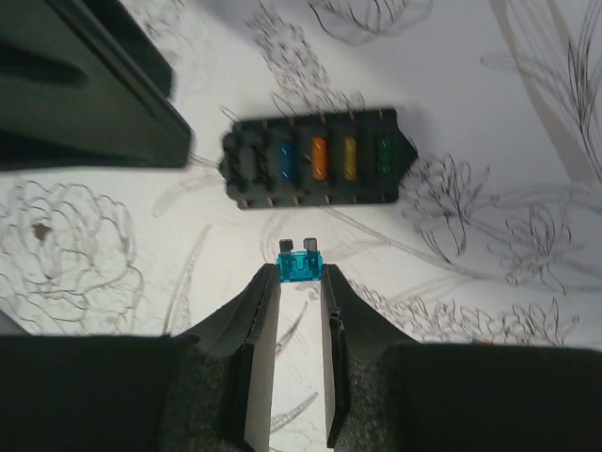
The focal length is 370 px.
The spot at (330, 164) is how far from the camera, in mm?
about 187 mm

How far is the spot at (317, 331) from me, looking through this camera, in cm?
about 23.5 cm

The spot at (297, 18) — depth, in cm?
about 20.6 cm

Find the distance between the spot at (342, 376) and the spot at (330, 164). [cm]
about 13.8 cm

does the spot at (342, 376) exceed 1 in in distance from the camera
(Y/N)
Y

